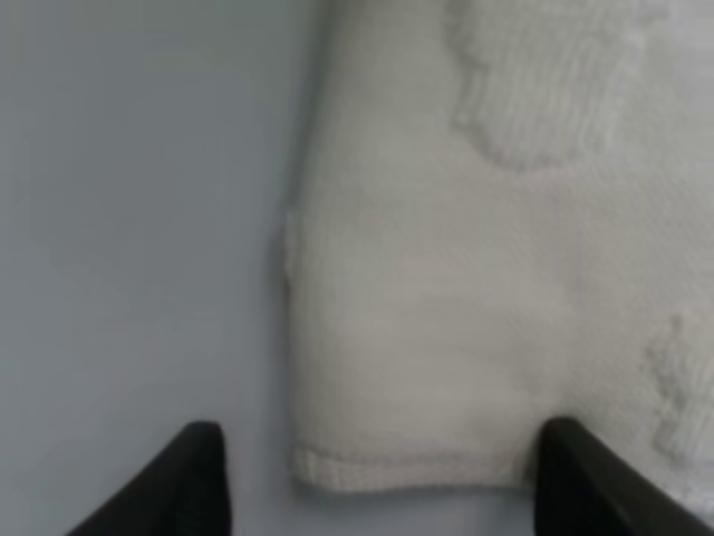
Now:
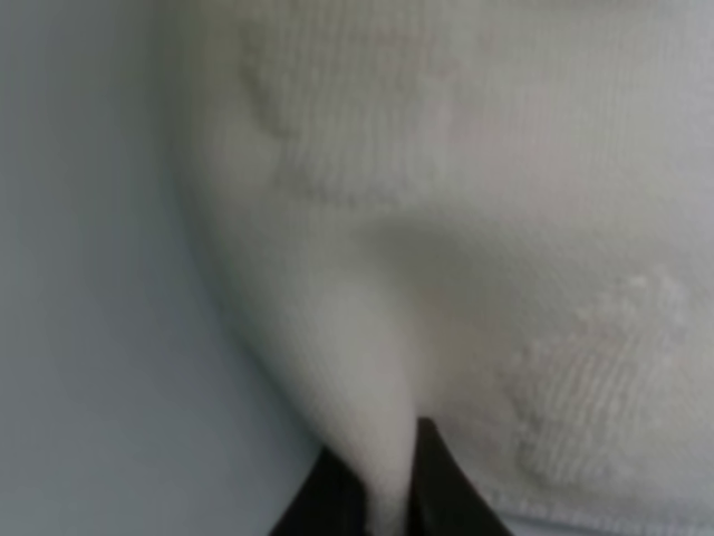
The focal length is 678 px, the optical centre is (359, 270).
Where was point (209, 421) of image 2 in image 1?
[223, 276]
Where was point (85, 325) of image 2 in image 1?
[100, 140]
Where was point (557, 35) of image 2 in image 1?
out of view
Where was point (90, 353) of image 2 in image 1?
[102, 174]
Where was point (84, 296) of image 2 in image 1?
[104, 106]
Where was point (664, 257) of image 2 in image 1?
out of view
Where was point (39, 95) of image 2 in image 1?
out of view
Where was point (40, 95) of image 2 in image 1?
out of view
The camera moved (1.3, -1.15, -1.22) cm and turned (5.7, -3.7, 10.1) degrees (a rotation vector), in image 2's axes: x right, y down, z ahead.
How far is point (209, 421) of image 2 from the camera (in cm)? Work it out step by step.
In image 1: (223, 276)
Lens distortion: small
Corrected for the turn = (223, 276) rotated by (-5.7, 3.7, -10.1) degrees = (276, 363)
Shift in x = 276 − 209 = 67 px
Pixels from centre = 276 − 359 = -83 px
Depth = (focal length × move right − pixels from centre × move ahead) / shift = (678 × 1.3 − (-83) × (-1.22)) / 67 = (881.4 − 101.26) / 67 = 780.14 / 67 = 11.6 cm
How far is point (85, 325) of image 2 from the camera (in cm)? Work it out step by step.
In image 1: (100, 140)
Lens distortion: small
Corrected for the turn = (100, 140) rotated by (-5.7, 3.7, -10.1) degrees = (139, 252)
Shift in y = 252 − 325 = -73 px
Pixels from centre = 252 − 270 = -18 px
Depth = (focal length × move down − pixels from centre × move ahead) / shift = (678 × (-1.15) − (-18) × (-1.22)) / (-73) = (-779.7 − 21.96) / (-73) = -801.66 / (-73) = 11.0 cm
